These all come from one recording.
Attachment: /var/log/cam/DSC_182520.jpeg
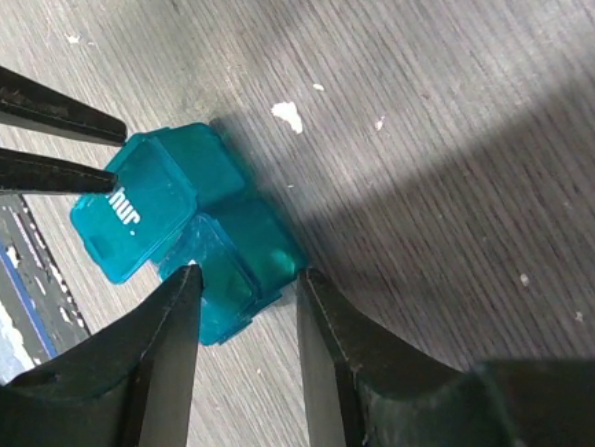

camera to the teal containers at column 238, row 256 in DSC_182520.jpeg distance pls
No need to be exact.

About 14 centimeters.

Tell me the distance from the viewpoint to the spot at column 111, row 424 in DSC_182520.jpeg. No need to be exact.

About 6 centimeters.

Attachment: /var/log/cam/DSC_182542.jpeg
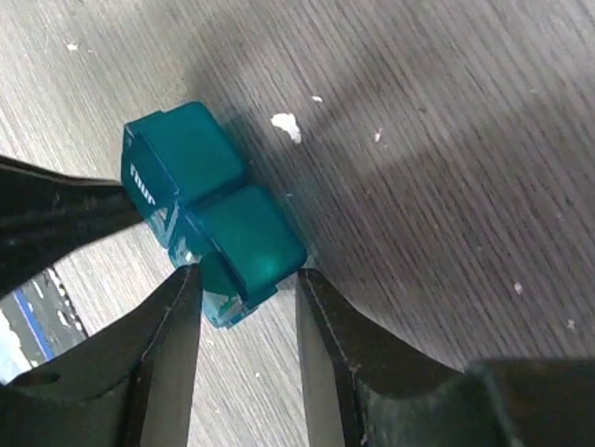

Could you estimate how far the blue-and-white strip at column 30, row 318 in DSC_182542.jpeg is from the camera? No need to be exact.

Estimated at 32 centimeters.

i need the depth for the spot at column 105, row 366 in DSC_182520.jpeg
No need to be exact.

Around 8 centimeters.

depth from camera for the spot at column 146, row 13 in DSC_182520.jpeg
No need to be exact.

It's roughly 16 centimeters from the lens.

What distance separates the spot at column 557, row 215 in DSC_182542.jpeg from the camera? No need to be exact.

It's about 11 centimeters away.

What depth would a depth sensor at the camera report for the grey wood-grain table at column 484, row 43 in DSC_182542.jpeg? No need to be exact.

Its depth is about 10 centimeters.

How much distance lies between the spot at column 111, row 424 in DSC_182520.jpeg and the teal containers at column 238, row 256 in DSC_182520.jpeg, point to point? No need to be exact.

About 8 centimeters.

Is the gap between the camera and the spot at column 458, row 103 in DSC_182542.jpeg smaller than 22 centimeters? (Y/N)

Y

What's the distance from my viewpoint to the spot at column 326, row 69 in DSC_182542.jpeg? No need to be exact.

I'd say 13 centimeters.

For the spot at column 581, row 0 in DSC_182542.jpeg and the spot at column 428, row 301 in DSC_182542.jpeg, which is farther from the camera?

The more distant is the spot at column 428, row 301 in DSC_182542.jpeg.

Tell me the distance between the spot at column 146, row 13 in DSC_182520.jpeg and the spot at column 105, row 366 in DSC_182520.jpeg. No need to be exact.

Straight line: 12 centimeters.

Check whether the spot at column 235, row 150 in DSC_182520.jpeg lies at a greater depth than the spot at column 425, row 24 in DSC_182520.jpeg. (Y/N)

Y

